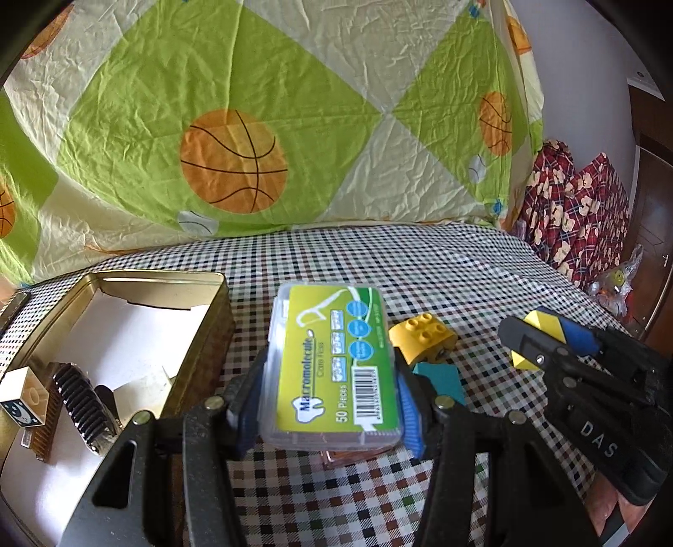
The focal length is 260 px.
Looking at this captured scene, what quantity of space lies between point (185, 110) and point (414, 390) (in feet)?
1.250

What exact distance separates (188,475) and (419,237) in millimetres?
449

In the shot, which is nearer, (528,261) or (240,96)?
(240,96)

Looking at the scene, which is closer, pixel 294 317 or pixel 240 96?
pixel 294 317

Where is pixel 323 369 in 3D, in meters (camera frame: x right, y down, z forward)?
(-0.002, 0.030, 0.092)

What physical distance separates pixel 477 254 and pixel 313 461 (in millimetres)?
407

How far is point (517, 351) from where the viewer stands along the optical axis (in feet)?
0.361

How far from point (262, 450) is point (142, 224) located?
37.1cm

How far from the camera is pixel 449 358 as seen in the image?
20.4 centimetres

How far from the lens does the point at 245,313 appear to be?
0.246 meters

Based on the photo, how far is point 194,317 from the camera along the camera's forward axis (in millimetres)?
225

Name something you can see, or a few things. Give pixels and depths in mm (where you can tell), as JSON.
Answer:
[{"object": "open tin", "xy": [126, 320], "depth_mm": 206}, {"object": "floss box", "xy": [332, 366], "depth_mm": 93}, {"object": "comb", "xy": [82, 400]}, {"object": "checked tabletop", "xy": [421, 269], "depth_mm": 340}, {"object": "yellow brick", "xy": [423, 339], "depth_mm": 170}]

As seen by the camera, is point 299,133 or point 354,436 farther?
point 299,133

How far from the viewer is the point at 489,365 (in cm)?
19.5

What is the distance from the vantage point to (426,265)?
350 mm

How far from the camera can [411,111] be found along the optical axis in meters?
0.343

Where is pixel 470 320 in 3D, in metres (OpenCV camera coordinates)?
(0.153, 0.036, 0.248)

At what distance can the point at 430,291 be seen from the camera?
29.1 cm
